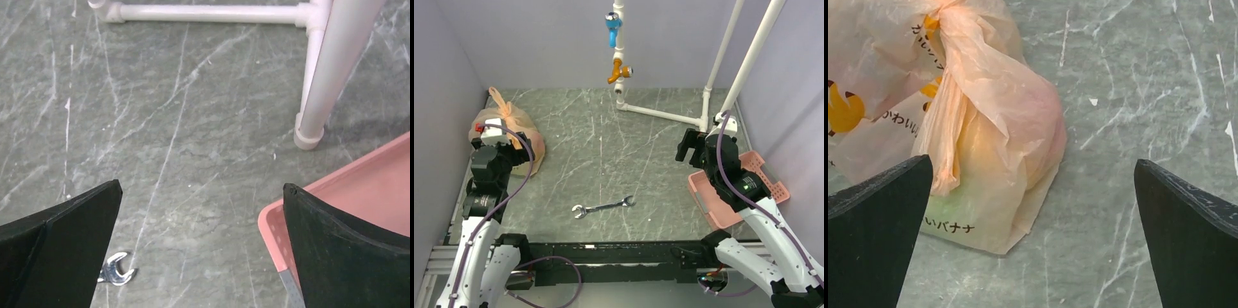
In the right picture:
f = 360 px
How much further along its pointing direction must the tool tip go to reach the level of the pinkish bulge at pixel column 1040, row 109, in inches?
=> approx. 4.8 inches
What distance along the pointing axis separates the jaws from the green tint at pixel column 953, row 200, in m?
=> approx. 0.059 metres
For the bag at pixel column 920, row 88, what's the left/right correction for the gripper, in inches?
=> 4.7 inches left
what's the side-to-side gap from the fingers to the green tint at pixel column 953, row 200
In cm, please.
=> 7.3 centimetres left
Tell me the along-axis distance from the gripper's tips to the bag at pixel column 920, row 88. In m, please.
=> approx. 0.167 metres
